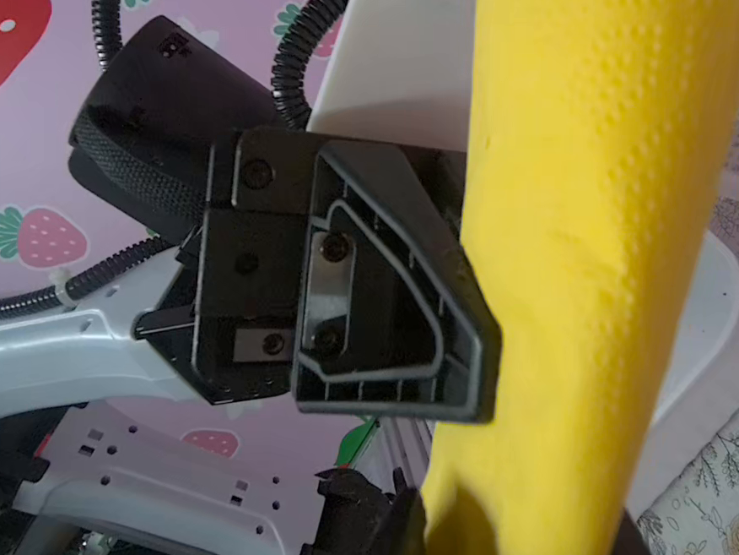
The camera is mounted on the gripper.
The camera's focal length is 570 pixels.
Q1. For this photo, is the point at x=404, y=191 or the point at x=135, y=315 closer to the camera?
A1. The point at x=404, y=191.

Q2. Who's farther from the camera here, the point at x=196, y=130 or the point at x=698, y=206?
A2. The point at x=196, y=130.

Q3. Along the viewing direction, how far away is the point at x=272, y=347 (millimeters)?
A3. 178 mm.

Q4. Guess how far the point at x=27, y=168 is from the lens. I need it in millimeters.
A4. 709 mm.

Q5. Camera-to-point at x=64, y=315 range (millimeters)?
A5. 323 mm.

